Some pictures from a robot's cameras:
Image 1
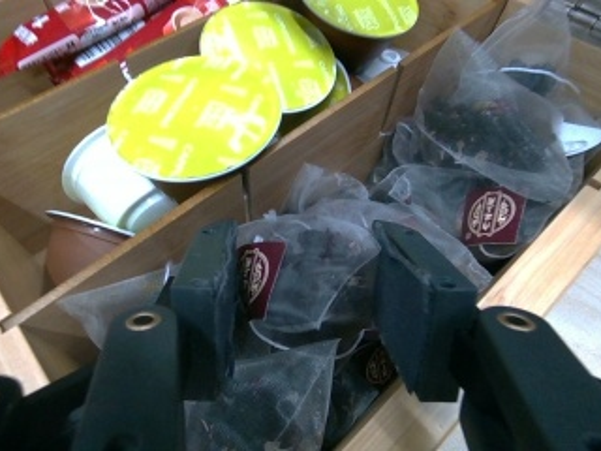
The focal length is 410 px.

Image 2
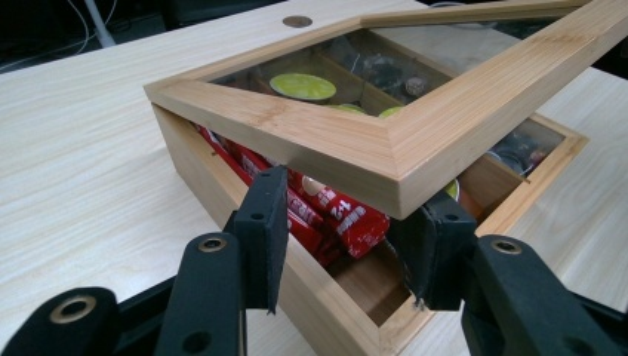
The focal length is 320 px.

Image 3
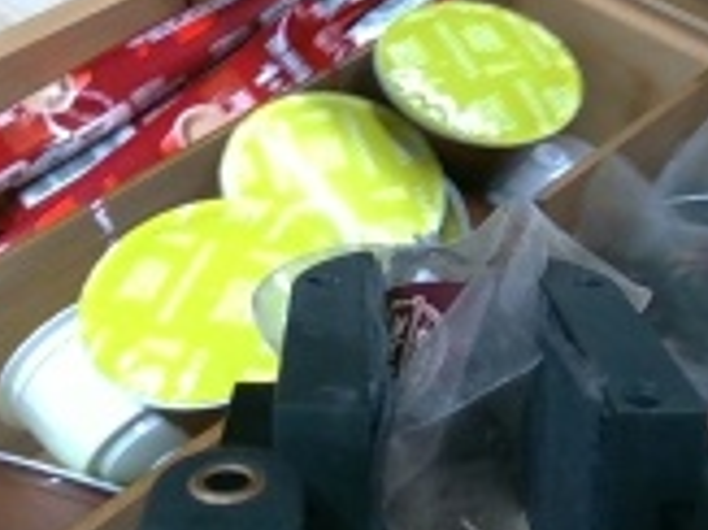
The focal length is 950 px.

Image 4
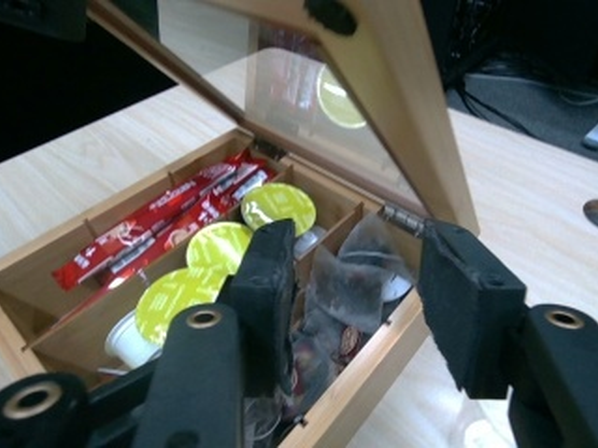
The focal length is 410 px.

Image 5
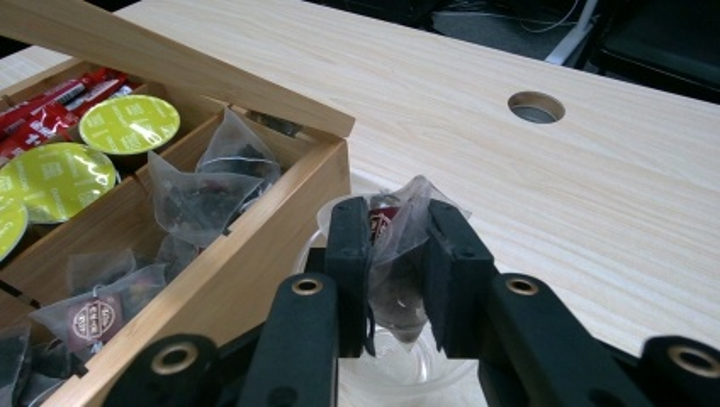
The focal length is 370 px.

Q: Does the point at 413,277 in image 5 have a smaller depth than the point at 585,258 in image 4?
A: Yes
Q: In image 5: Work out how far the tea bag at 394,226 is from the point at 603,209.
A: Roughly 23.6 cm
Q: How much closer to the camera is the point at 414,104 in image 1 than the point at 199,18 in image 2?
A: 89.4 cm
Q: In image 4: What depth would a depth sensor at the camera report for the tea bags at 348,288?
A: Roughly 24.7 cm
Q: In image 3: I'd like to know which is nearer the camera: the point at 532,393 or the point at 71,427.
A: The point at 532,393
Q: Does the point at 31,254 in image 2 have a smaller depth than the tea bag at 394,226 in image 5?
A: No
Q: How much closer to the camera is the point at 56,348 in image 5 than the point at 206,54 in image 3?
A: 7.4 cm
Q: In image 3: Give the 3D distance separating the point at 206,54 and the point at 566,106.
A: Roughly 9.3 cm
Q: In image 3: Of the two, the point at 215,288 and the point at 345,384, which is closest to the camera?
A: The point at 345,384
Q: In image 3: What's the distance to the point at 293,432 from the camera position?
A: Roughly 7.6 cm
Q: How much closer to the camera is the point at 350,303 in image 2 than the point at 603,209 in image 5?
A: 12.0 cm
